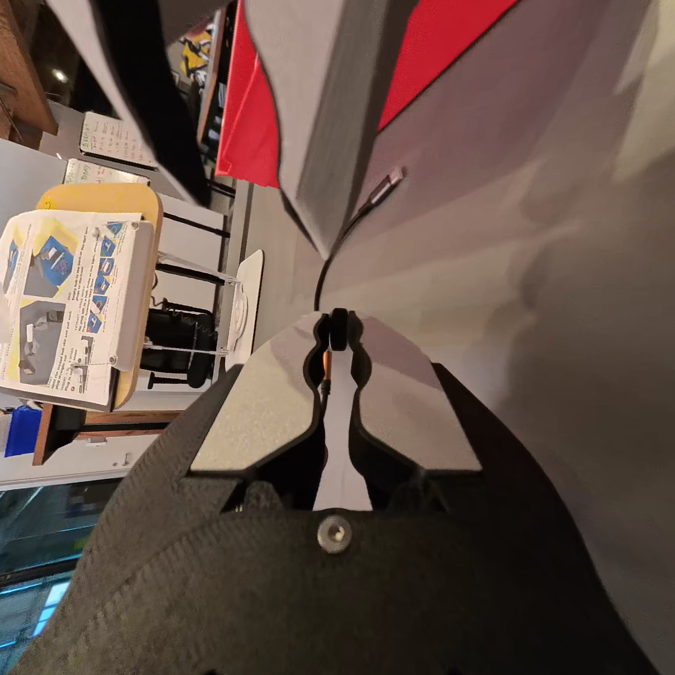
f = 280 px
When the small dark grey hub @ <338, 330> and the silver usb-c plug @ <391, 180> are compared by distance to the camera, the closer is the small dark grey hub.
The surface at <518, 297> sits 130 mm from the camera.
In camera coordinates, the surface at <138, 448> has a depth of 3515 mm.
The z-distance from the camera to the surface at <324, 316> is 122 mm.
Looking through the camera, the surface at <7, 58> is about 4166 mm away.
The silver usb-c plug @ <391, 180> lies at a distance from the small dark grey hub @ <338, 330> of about 144 mm.
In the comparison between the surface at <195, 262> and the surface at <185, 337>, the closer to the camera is the surface at <185, 337>.
